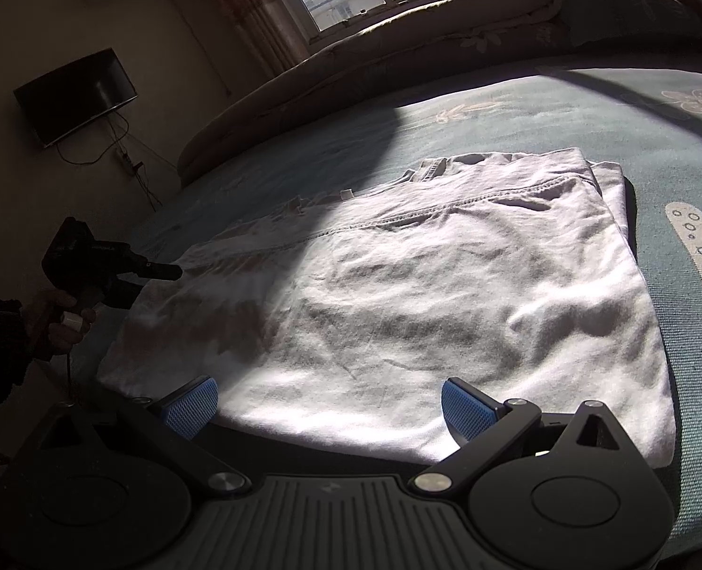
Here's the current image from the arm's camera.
For this image, is the camera closer to the point at (x=342, y=305) or not, when compared with the point at (x=427, y=87)? yes
Relative to the camera, is the point at (x=556, y=66) nearer than the point at (x=95, y=217)? yes
What's the camera's distance to the point at (x=565, y=329) (cm)? Tell me briefly. The point at (x=565, y=329) is at a depth of 13.7 centimeters.
is the camera less than 100 centimeters away from the point at (x=226, y=30) no
how far the point at (x=556, y=66) from the point at (x=565, y=329)
Use cm. Tell me briefly. From the point at (x=556, y=66) to the point at (x=565, y=329) it is 69.8 centimeters.
